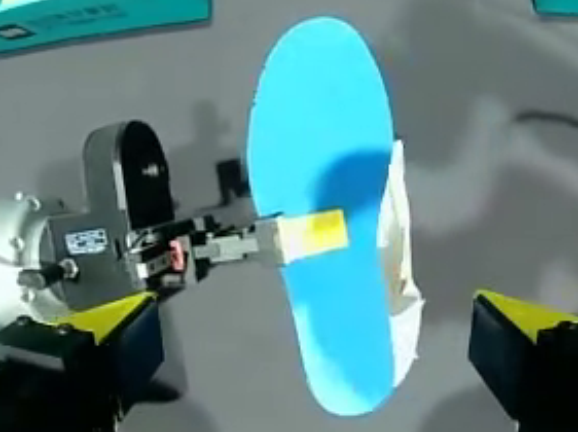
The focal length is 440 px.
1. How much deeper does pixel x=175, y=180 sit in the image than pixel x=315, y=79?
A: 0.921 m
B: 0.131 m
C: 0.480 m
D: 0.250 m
D
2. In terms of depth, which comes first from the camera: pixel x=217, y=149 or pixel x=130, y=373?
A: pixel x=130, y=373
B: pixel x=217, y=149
A
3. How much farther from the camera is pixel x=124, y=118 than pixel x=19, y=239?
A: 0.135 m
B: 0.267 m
B
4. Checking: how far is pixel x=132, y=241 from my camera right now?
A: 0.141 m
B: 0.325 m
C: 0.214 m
C
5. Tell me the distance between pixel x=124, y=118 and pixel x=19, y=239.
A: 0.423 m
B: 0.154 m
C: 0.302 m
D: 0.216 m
C
